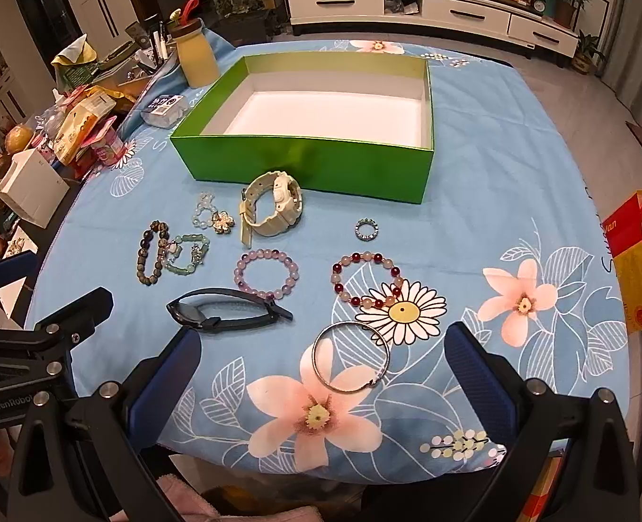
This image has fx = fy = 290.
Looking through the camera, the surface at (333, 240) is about 27.6cm away.
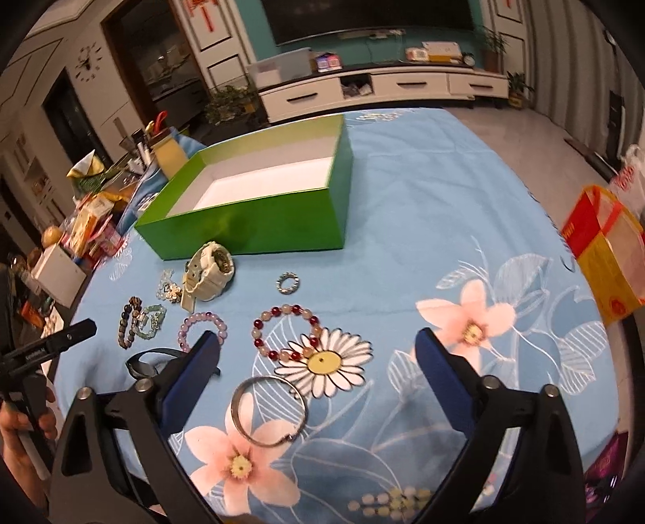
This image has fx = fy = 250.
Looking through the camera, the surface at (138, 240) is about 39.4cm away.
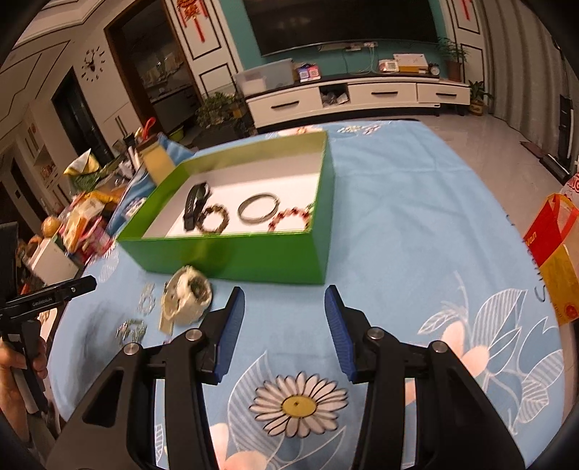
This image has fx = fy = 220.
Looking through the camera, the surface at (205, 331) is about 8.2cm away.
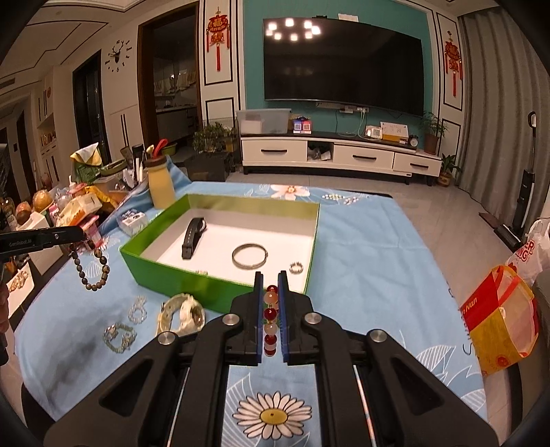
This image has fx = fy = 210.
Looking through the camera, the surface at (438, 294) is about 25.0cm away.
